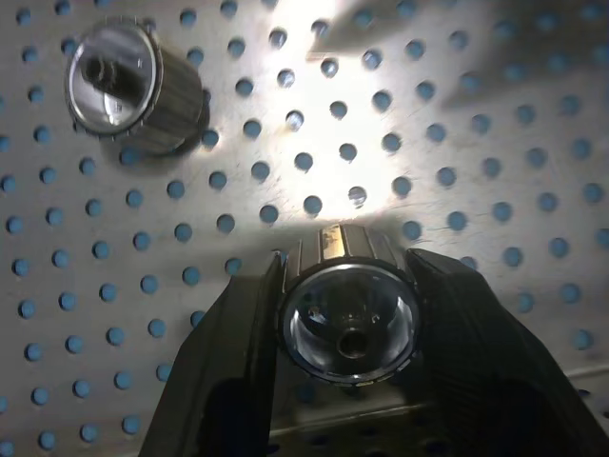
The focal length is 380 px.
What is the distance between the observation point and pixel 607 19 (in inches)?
4.76

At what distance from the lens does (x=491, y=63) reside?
12.3cm

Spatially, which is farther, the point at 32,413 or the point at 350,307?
the point at 32,413

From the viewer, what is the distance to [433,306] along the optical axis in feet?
0.292

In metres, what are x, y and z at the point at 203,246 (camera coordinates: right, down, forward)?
(-0.034, 0.005, 0.126)

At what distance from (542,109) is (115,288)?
0.156 m

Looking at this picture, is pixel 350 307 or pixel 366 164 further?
pixel 366 164

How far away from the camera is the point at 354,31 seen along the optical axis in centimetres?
12.7

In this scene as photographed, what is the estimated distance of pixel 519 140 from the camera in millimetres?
121

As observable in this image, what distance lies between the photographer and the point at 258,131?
12.7 centimetres

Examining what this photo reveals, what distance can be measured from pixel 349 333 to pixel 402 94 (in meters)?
0.082

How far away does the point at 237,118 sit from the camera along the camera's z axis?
12.8 centimetres

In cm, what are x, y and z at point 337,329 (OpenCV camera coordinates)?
(0.8, 2.4, 9.0)

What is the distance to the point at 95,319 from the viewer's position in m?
0.128

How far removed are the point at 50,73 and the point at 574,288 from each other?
0.195m

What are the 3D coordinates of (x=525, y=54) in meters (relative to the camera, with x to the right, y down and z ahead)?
(0.073, -0.059, 0.122)

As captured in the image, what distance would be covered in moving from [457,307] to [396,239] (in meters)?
0.049

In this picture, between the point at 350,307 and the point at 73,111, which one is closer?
the point at 350,307

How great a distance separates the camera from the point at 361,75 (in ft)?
0.414

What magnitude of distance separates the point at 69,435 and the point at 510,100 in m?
0.187

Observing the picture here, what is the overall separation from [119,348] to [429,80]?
139 mm
